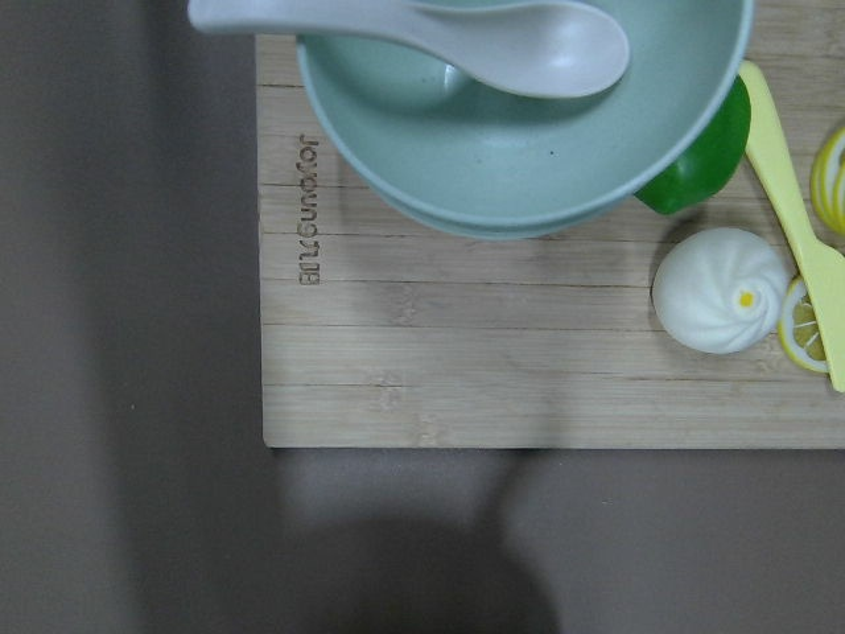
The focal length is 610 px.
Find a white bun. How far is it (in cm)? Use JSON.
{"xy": [720, 299], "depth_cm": 27.2}
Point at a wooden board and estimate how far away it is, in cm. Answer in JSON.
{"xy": [528, 371], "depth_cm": 30.9}
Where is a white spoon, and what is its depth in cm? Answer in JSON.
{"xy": [436, 27], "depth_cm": 20.6}
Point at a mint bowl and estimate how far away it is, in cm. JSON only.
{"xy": [528, 147], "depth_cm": 23.4}
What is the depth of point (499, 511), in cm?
33.3
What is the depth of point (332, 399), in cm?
30.8
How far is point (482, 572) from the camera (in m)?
0.34
